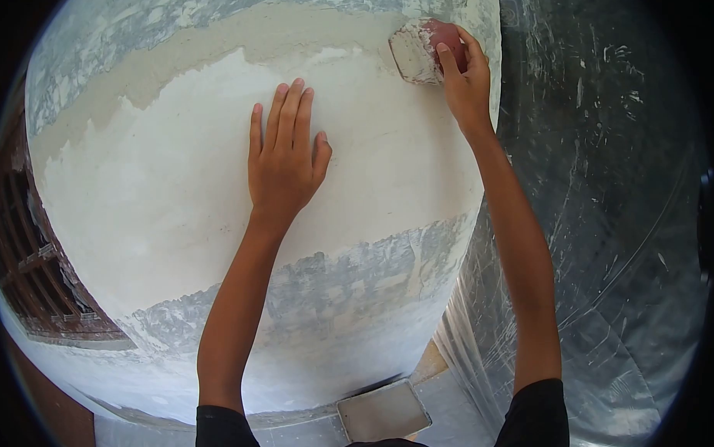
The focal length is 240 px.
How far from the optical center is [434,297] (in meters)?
0.604

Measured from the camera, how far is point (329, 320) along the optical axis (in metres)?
0.495

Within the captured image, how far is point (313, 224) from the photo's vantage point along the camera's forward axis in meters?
0.356

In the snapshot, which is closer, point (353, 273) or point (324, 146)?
point (324, 146)

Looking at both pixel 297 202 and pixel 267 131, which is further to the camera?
pixel 297 202

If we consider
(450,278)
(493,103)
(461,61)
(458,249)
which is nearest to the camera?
(461,61)

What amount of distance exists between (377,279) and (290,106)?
0.362m

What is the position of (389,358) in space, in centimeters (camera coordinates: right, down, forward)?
(11.8, 48.5, 74.6)

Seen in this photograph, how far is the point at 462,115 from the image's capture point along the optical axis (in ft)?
0.806

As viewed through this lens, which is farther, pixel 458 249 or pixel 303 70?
pixel 458 249

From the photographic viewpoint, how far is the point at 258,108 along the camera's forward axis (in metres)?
0.237

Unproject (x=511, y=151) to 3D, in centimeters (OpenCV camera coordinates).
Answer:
(32.6, -15.3, 40.6)

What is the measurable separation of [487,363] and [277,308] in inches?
35.55

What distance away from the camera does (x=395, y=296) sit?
1.734 feet

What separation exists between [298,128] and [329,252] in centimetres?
21.7

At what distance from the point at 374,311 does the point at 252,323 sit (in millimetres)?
324

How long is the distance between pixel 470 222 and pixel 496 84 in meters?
0.303

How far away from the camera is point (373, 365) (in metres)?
0.735

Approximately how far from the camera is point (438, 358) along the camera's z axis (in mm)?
1421

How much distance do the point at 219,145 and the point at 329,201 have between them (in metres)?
0.175

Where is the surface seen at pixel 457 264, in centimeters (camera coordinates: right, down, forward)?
(25.5, 10.3, 55.8)

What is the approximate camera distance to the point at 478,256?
0.650m

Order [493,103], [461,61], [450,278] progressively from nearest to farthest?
[461,61] < [493,103] < [450,278]
